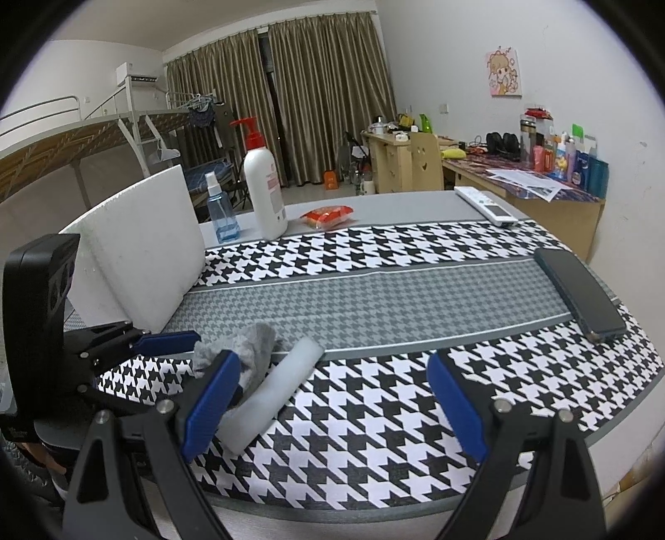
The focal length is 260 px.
Given the spot at x=515, y=253 and the spot at x=422, y=129, return the one farther from the camera. Format: JSON
Answer:
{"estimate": "spot at x=422, y=129"}
From the camera, how far is the spot at x=414, y=470 (cm)? Format: JSON
Answer:
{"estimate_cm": 11.5}
Camera-to-spot at x=225, y=391 range (cm)? Format: JSON
Answer:
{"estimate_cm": 9.1}
So how far away from us is the spot at x=437, y=254 in this picture (cm)? Format: JSON
Answer:
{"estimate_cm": 29.9}
Can you tell how far the spot at x=225, y=269 is from the camera (cm)? Format: JSON
Answer:
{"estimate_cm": 34.2}
